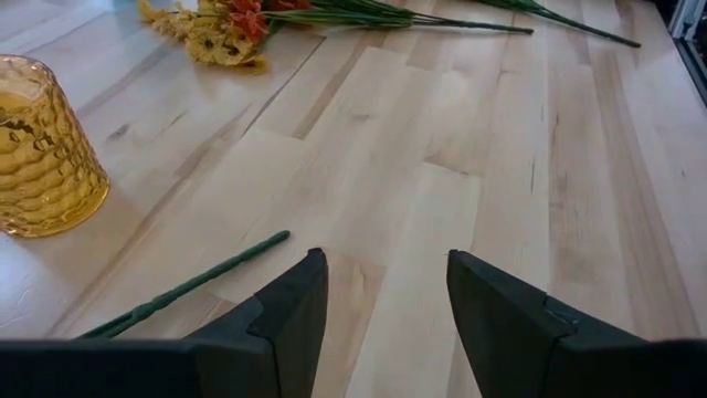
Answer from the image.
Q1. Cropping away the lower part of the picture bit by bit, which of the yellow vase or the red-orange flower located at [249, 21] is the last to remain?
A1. the red-orange flower

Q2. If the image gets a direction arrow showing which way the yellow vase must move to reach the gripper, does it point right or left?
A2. right

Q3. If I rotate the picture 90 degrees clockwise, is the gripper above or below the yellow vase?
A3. below

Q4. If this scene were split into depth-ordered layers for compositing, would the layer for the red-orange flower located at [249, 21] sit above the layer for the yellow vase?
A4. no

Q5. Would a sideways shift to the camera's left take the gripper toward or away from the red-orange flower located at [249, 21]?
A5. toward

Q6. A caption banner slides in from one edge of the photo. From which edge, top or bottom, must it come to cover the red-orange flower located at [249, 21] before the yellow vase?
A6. top

